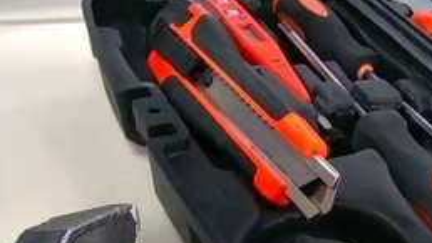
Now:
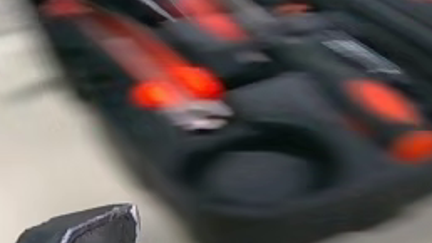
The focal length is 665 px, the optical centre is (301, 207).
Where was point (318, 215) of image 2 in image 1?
out of view
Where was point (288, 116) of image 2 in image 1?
[359, 202]
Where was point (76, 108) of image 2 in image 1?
[131, 147]
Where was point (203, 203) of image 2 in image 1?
out of view
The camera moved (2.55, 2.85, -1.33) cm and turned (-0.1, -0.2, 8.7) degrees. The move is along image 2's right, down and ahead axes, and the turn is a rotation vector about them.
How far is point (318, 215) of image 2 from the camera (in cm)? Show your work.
Match in image 1: out of view, so can't triangulate
Estimated depth ≈ 21.4 cm
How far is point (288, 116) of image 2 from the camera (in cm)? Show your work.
Match in image 1: (359, 202)
Lens distortion: small
Corrected for the turn = (359, 202) rotated by (0.1, 0.2, -8.7) degrees = (360, 192)
Parallax in y = 192 − 116 = 76 px
Pixels from centre = 192 − 207 = -15 px
Depth = (focal length × move down − pixels from centre × move ahead) / parallax = (665 × 2.85 − (-15) × (-1.33)) / 76 = (1895.25 − 19.95) / 76 = 1875.3 / 76 = 24.7 cm
